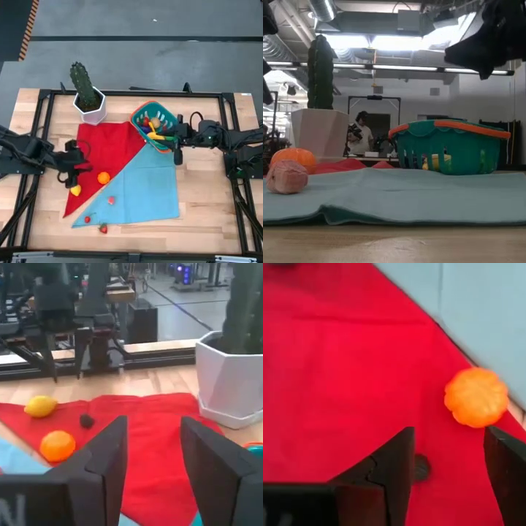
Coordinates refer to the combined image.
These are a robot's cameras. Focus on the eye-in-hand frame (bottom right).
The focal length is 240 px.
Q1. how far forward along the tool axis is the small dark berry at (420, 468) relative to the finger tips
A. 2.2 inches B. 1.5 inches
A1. A. 2.2 inches

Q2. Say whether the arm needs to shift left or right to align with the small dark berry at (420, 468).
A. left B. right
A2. A. left

